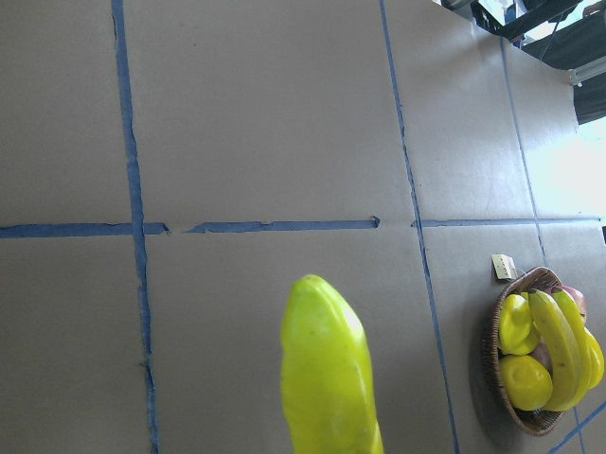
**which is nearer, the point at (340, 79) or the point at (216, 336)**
the point at (216, 336)

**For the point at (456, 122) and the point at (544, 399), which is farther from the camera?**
the point at (456, 122)

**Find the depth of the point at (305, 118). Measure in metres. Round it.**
0.52 meters

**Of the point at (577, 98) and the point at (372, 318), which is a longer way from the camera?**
the point at (577, 98)

